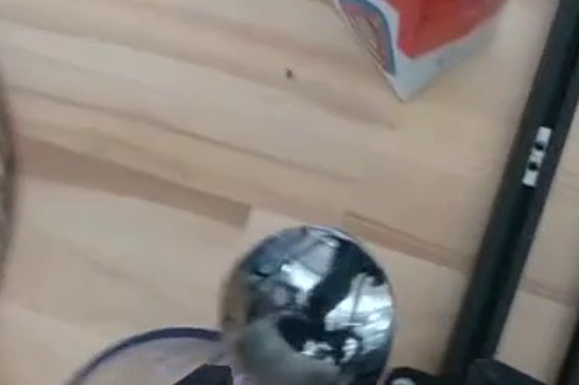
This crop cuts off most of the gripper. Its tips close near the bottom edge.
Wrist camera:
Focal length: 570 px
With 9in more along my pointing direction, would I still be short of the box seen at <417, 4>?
no
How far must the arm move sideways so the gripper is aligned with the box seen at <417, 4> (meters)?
0.032m to the right.
